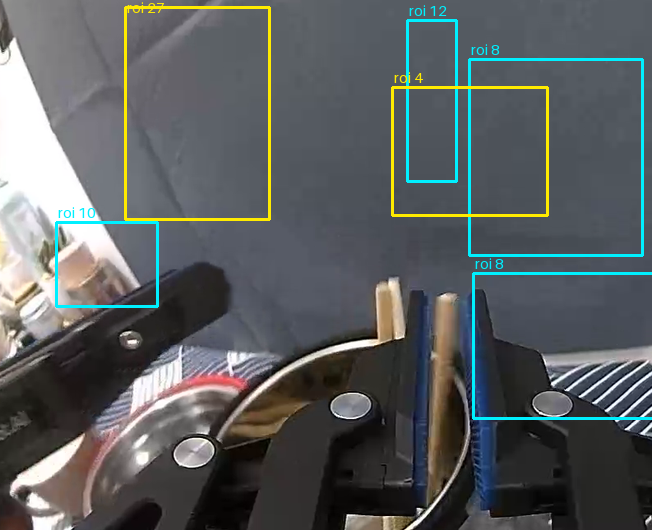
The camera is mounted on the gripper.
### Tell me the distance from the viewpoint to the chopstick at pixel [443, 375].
It's 4.6 inches away.

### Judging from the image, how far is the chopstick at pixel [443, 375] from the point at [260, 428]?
Roughly 4.1 inches.

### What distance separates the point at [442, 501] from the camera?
4.7 inches, roughly.

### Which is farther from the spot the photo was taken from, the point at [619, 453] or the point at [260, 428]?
The point at [260, 428] is the farther one.

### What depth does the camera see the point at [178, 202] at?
Maybe 17.8 inches.

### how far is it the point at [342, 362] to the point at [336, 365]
I get 0.1 inches.

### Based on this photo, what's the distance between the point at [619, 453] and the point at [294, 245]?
My estimate is 13.6 inches.

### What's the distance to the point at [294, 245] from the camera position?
Estimated at 15.7 inches.

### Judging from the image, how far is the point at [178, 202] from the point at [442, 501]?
Around 15.2 inches, point to point.

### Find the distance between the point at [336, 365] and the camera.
The depth is 8.0 inches.

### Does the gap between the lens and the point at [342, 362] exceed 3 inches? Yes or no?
Yes

